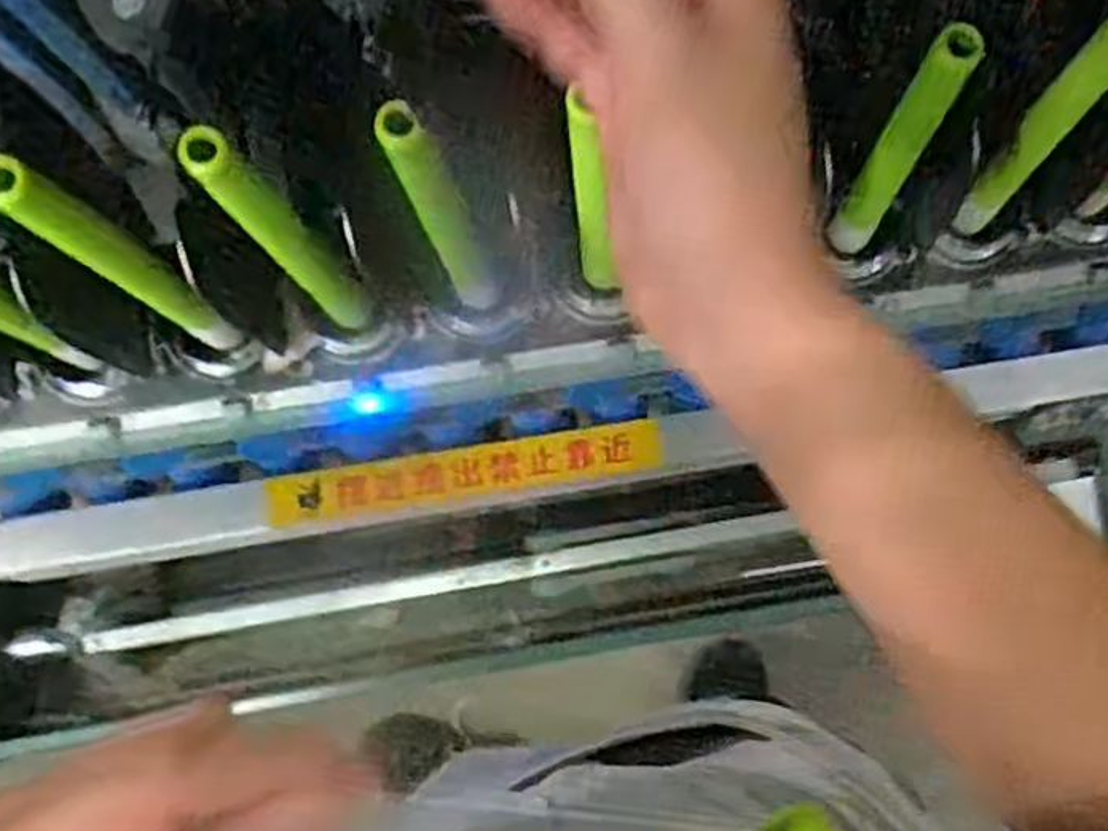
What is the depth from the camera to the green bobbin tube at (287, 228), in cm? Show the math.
Opposite edges: (184, 133), (373, 324)
True size across the line of sight: about 12.0 cm
Apparent size = sqrt((373 - 184)^2 + (324 - 133)^2) = 269 px
Focal length: about 1020 px
Distance = focal length * true size / apparent size = 1020 * 12.0 / 269 = 45.5 cm
